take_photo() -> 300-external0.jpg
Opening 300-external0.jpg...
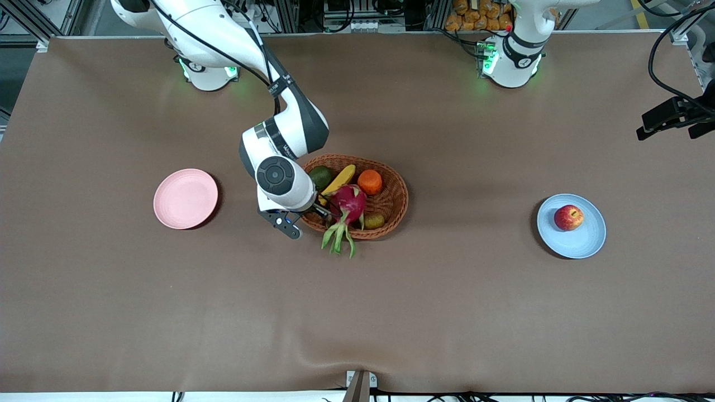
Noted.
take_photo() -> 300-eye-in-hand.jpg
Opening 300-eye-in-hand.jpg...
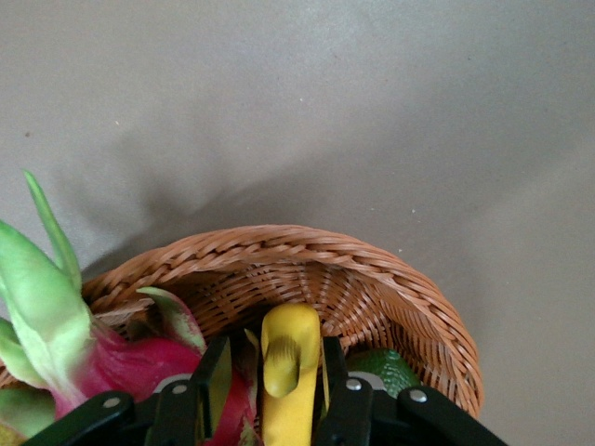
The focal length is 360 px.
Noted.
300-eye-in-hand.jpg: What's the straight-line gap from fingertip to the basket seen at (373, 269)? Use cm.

About 6.3 cm

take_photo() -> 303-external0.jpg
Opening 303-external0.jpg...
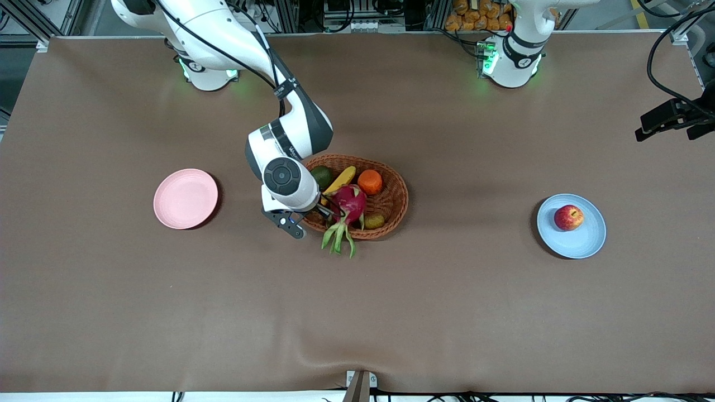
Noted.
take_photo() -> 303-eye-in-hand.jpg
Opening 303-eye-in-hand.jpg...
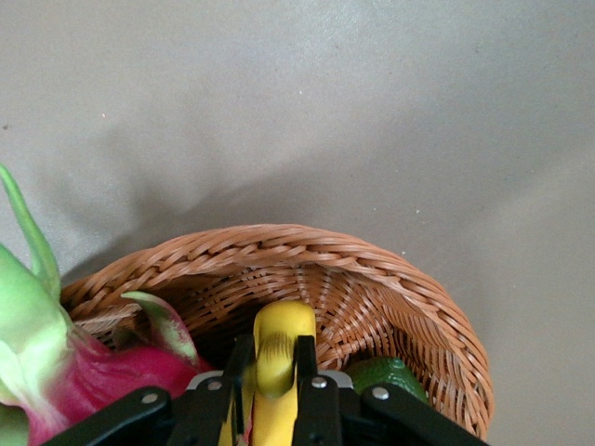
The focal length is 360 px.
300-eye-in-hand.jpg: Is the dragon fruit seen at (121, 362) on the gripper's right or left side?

Left

